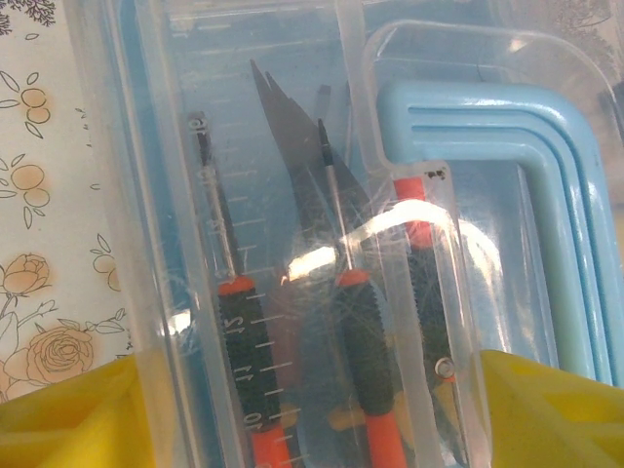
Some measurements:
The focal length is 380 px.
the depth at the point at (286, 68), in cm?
approximately 14.2 cm
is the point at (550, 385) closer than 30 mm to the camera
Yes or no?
no
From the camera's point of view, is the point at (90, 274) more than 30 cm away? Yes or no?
no
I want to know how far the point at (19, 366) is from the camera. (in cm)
approximately 16.8 cm
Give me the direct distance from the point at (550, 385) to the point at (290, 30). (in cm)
approximately 14.3 cm
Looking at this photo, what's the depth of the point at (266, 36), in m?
approximately 0.144 m
